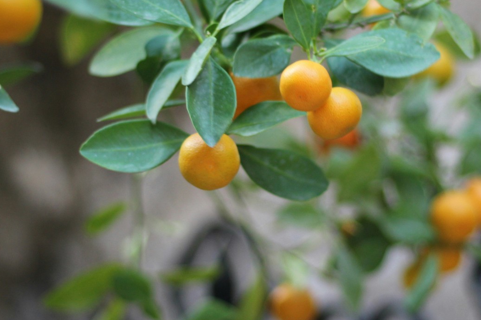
Does the ripe orange fruit at (3, 8) appear deeper in the image than the glossy green leaf at (132, 145)? Write 1 for yes and 0 for no.
0

The spot at (171, 139) and the spot at (122, 48): which of them is farther from the lens?
spot at (122, 48)

Give the depth of the spot at (269, 51) relative to the camera. In millimeters, please.
475

Judge whether the spot at (249, 89) lies more than 1100 mm away from the camera. Write 1 for yes and 0 for no.
0

how far is it the spot at (249, 89) to the glossy green leaf at (132, 145)
In millimeters, please.
77

